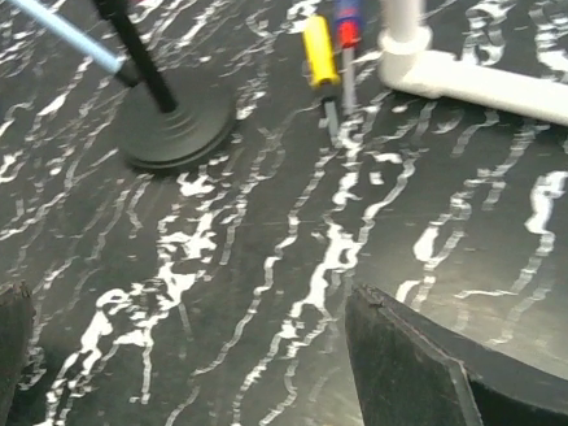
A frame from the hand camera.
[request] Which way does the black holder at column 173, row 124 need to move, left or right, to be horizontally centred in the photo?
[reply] right
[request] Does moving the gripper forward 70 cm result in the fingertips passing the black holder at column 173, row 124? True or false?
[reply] True
